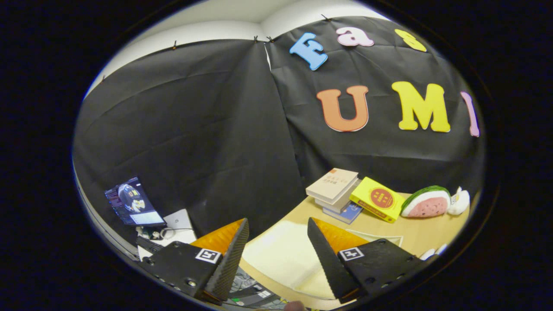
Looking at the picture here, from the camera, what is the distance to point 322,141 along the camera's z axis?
951 millimetres

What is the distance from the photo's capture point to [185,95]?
606mm

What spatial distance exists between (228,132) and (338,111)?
2.345 feet

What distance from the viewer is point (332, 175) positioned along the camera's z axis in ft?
2.420

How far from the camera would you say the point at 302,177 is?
1172mm

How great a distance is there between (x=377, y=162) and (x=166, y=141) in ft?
4.196

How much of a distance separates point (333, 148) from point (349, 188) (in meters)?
0.386

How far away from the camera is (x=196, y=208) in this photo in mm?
761

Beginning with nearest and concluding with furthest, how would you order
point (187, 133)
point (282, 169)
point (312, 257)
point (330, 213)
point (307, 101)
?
1. point (312, 257)
2. point (330, 213)
3. point (187, 133)
4. point (307, 101)
5. point (282, 169)

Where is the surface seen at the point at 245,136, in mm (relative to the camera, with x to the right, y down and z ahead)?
(-228, -164, 874)

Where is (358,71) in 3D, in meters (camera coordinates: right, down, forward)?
(0.471, -0.603, 0.567)

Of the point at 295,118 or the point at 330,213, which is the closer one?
the point at 330,213

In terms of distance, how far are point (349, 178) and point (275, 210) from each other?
0.681m

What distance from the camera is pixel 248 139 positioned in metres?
0.889

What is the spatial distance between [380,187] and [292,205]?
79.2cm

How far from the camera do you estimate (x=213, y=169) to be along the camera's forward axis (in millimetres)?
802

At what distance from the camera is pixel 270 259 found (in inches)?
15.54

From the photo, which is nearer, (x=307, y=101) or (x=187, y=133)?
(x=187, y=133)

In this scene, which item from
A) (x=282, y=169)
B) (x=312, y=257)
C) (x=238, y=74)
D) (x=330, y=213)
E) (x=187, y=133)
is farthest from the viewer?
(x=282, y=169)

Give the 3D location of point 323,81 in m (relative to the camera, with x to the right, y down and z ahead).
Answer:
(0.289, -0.591, 0.770)

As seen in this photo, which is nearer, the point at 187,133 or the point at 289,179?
the point at 187,133

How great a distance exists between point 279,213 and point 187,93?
4.040 ft

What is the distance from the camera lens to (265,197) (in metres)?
1.003
